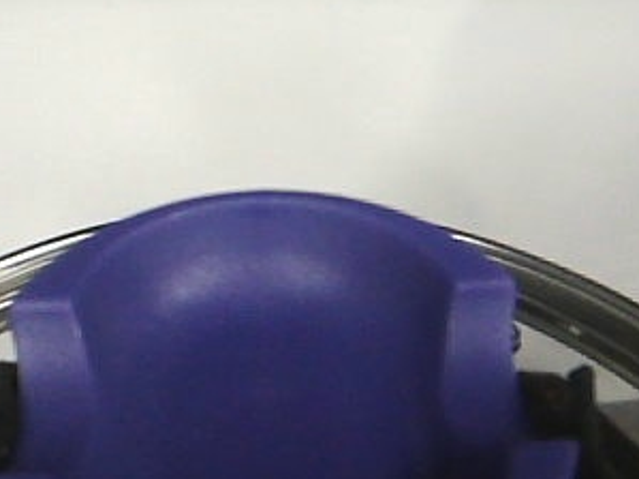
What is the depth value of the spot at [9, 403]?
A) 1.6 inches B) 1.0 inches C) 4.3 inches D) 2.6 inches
C
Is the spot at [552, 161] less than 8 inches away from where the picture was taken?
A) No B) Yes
A
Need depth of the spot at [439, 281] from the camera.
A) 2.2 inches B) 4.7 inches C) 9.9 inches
B
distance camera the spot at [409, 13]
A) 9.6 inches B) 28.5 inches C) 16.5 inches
C
